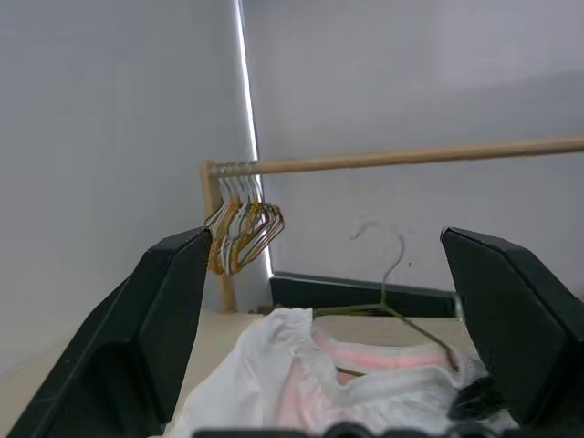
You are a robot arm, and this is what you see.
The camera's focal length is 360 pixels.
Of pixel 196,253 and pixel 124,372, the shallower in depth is pixel 124,372.
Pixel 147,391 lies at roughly 6.7 cm from the camera.
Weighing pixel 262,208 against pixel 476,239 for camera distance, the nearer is pixel 476,239.
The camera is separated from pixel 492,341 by 8.2 cm.
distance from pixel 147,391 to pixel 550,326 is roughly 7.5 cm
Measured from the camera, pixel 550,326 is 6.3 cm away.
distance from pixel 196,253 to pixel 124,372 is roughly 3.5 cm
